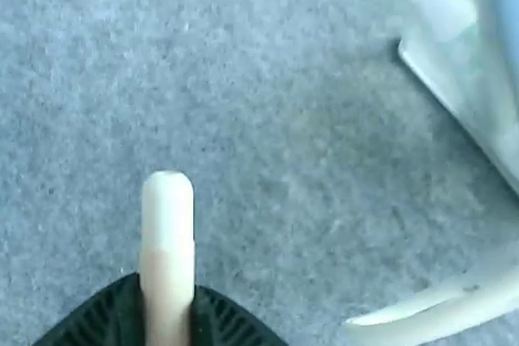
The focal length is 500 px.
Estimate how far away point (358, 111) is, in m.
0.259
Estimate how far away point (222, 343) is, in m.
0.104
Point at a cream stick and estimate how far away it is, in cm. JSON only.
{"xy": [166, 254], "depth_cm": 11.6}
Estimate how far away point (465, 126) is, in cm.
26.8
